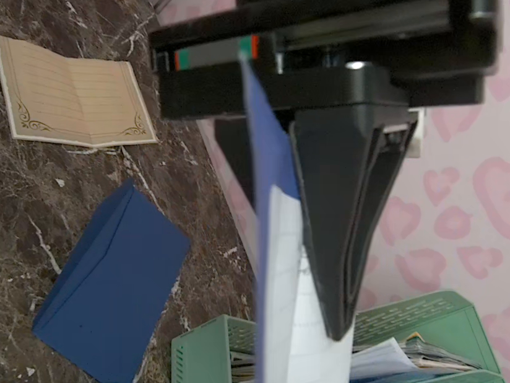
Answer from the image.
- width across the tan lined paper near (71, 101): 18.1 centimeters
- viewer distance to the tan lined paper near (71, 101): 53.2 centimeters
